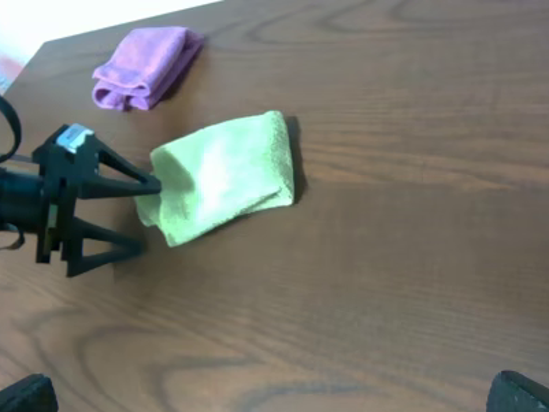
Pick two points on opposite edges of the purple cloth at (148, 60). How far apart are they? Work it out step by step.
Actual size ≈ 15.6 cm
Edges: (106, 107), (179, 27)
Size in the image = √((179 - 106)² + (107 - 27)²) = 108 px
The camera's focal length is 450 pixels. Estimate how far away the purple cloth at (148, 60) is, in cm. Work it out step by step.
Depth = focal length · actual size / size in the image = 450 · 15.6 / 108 = 65.0 cm
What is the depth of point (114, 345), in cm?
43.6
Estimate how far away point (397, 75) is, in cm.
45.6
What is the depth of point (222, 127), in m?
0.46
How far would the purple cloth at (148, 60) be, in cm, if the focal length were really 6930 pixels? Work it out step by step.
Depth = focal length · actual size / size in the image = 6930 · 15.6 / 108 = 1001.0 cm
